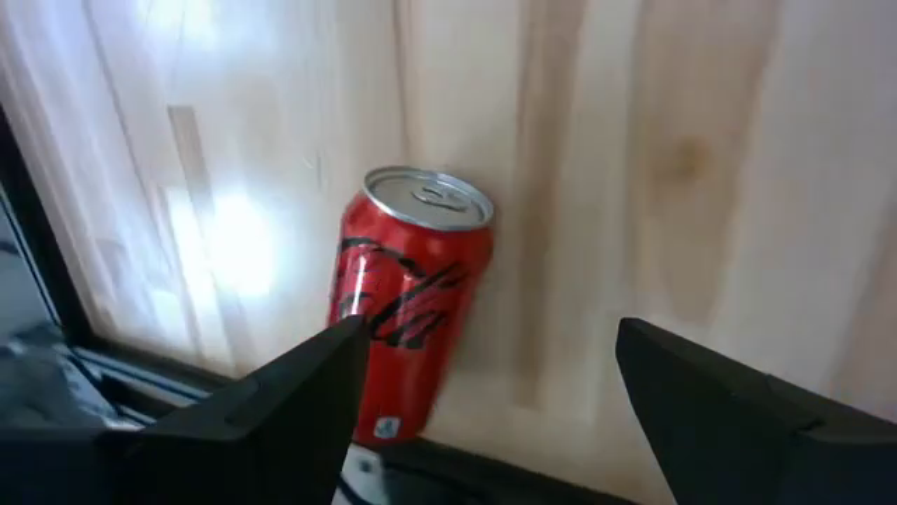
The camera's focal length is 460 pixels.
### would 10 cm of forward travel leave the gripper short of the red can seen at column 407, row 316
No

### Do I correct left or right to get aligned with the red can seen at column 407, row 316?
left

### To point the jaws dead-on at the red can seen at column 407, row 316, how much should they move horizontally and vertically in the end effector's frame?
2.7 cm to the left / 2.1 cm down

